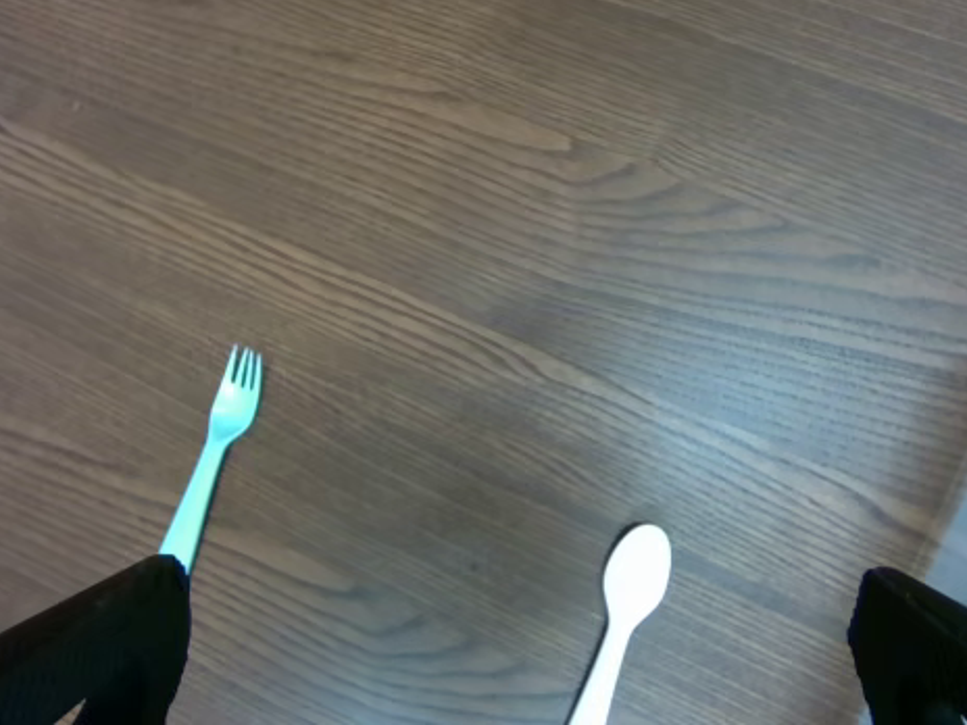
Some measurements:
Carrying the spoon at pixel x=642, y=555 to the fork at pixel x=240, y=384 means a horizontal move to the left in the frame.
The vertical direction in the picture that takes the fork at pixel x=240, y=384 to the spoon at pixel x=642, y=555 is down.
